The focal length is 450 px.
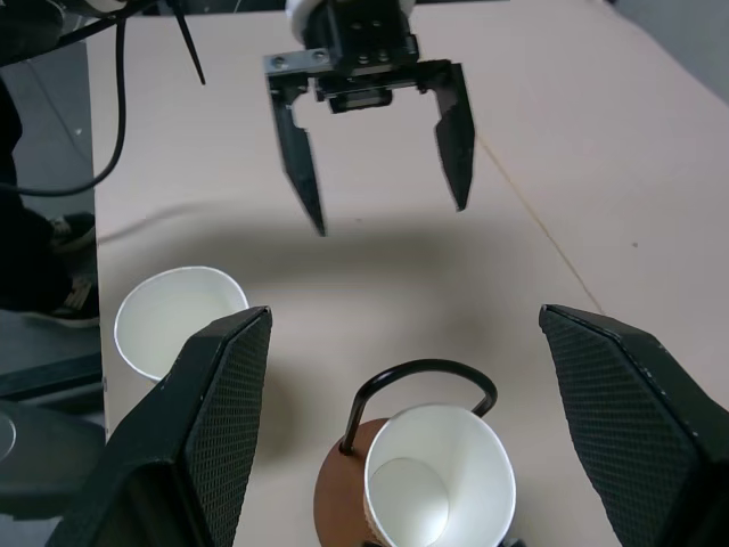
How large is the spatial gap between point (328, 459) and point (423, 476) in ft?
0.209

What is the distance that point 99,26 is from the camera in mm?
249

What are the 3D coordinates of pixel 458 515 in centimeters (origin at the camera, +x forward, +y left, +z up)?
(26.3, -5.8, -14.1)

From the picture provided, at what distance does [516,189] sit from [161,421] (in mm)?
474

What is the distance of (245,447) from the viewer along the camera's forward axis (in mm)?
82

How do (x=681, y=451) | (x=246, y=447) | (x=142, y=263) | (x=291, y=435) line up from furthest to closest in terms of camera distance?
(x=142, y=263) → (x=291, y=435) → (x=246, y=447) → (x=681, y=451)

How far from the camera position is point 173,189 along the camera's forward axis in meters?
0.417

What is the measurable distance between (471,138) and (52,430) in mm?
482

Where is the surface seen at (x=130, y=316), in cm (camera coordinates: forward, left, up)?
(25.5, 13.1, -2.3)

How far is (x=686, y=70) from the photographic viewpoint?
689mm

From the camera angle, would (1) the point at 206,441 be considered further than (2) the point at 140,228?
No

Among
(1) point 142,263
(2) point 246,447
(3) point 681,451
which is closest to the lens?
(3) point 681,451

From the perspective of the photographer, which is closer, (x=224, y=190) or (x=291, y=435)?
(x=291, y=435)

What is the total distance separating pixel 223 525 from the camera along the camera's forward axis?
0.227ft

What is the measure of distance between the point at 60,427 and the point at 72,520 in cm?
50.5

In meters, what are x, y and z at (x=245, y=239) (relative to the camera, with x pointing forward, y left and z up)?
(0.393, 0.099, 0.031)

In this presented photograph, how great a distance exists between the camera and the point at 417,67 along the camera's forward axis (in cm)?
23.4

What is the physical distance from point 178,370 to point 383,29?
0.204 metres

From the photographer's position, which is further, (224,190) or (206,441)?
(224,190)

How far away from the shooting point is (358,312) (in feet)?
1.193

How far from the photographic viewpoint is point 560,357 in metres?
0.092

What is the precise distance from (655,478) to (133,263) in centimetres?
38.3

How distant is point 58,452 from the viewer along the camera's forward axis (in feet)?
1.461
